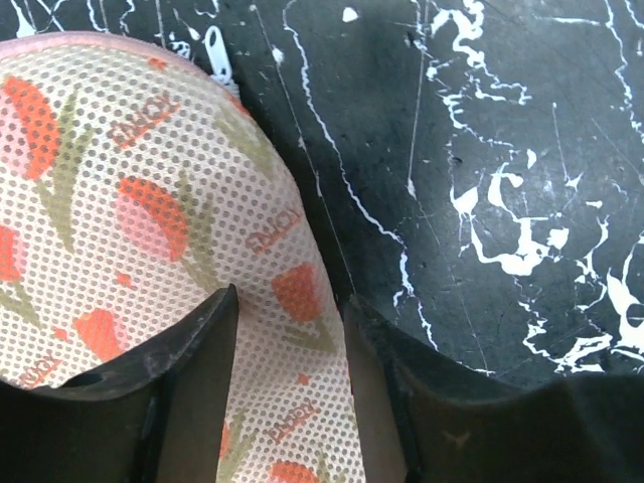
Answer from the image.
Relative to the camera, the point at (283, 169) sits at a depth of fifteen centimetres.
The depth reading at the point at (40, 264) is fourteen centimetres.
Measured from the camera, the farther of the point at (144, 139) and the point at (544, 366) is the point at (544, 366).
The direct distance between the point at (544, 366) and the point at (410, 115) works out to eleven centimetres.
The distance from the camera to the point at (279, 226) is fourteen centimetres.
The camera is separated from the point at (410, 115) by fifteen centimetres.
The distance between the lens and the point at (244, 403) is sixteen centimetres.
